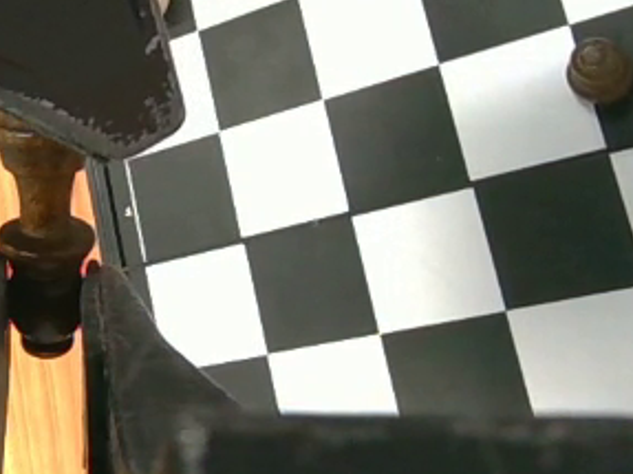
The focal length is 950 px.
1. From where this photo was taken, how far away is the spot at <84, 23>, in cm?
10.7
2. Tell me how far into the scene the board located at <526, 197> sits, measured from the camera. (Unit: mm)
283
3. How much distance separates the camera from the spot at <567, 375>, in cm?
27.8
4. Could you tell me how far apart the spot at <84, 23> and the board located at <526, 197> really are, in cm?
19.4
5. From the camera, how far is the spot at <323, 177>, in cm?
30.0
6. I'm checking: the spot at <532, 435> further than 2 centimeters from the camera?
Yes
